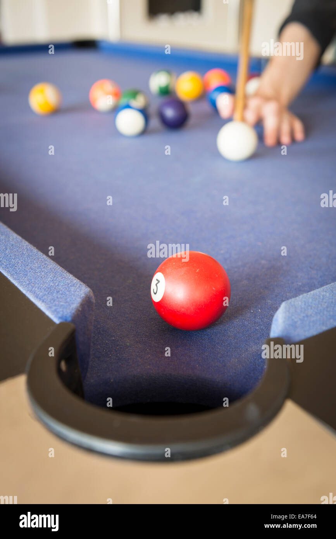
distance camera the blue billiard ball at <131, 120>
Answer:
Roughly 116.8 centimeters
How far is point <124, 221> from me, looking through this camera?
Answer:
Roughly 89.6 centimeters
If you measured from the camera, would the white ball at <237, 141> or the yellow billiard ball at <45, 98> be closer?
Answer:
The white ball
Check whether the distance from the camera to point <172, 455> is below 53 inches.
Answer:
Yes
